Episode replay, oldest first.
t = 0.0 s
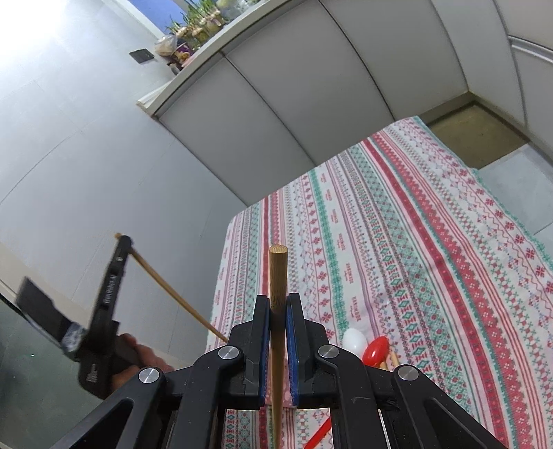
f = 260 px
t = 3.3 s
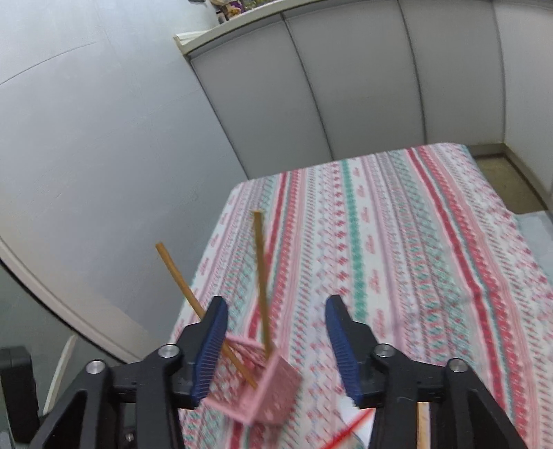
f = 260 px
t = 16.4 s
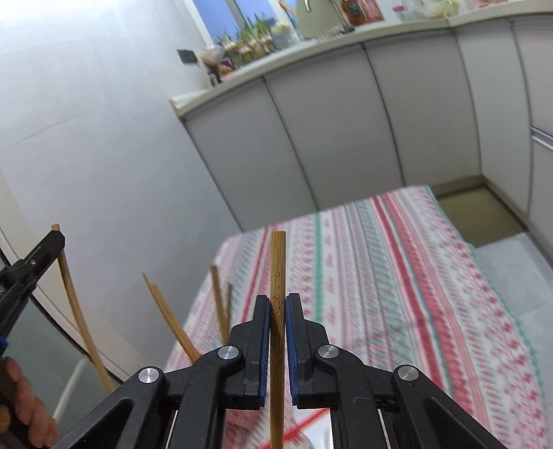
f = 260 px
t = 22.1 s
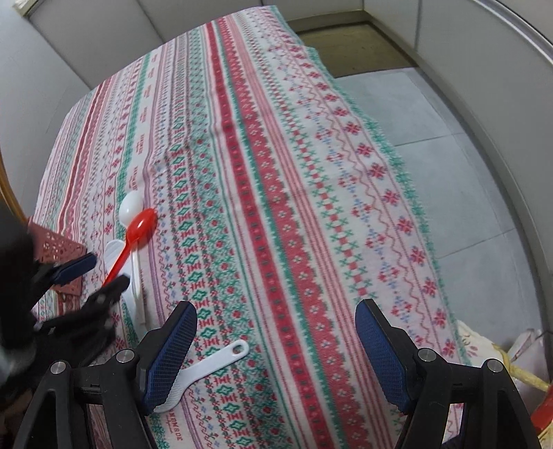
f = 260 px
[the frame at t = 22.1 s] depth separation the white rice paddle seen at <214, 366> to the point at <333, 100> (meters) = 0.065
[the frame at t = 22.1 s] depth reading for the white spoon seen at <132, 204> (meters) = 0.269
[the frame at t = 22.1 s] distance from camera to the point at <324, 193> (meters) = 0.228
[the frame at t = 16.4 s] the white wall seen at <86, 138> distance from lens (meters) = 0.539
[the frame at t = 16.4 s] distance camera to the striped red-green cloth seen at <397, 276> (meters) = 0.408
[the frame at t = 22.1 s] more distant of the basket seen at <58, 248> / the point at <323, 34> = point at <323, 34>
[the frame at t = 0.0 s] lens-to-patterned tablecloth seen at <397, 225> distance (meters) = 0.390
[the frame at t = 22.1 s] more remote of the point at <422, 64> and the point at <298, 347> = point at <422, 64>
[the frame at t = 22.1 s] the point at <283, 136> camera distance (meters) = 0.256
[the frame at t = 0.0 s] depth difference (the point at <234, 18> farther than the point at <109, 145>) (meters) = 0.352
